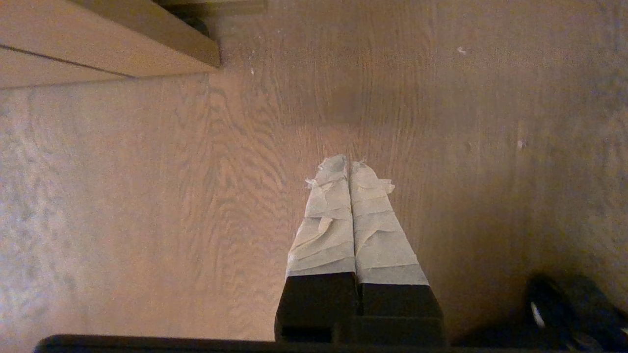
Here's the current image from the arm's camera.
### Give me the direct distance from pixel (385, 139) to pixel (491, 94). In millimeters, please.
189 mm

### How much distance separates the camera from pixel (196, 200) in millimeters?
596 mm

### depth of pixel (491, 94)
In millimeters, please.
526 mm

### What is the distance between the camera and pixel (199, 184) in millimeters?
590 mm

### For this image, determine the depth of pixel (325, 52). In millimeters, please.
534 mm

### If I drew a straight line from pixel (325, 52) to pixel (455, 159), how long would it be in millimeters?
288 mm

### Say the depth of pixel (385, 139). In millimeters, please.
551 mm

